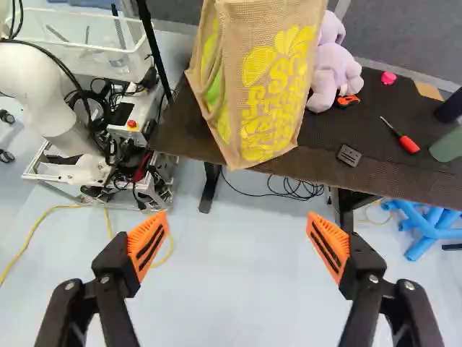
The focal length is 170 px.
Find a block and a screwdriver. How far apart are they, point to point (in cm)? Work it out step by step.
Block: at (349, 155), depth ≈ 50.0 cm
Screwdriver: at (408, 142), depth ≈ 52.5 cm
Difference across the image ≈ 20.9 cm
Depth difference = 52.5 - 50.0 = 2.5 cm
Straight-line distance = sqrt(difference across the image^2 + depth difference^2) = sqrt(20.9^2 + 2.5^2) = 21.0 cm
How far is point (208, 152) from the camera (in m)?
0.47
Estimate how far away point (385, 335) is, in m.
0.82
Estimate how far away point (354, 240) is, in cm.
12.7
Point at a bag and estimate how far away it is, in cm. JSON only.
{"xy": [270, 94], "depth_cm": 29.2}
